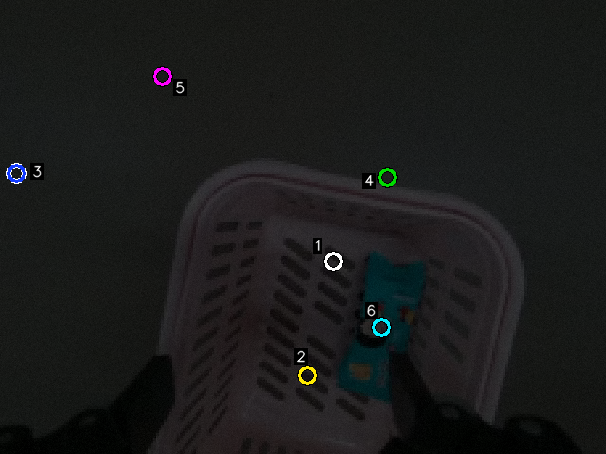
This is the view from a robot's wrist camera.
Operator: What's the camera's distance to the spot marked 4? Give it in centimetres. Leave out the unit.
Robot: 35.3
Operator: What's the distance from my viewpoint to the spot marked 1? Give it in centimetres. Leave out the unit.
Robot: 36.0
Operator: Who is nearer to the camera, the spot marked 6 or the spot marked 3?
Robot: spot marked 6
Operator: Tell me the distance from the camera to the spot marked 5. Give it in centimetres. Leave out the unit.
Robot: 37.0
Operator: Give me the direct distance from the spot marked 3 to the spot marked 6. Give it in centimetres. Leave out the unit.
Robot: 40.9
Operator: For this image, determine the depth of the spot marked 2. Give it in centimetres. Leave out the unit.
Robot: 36.7
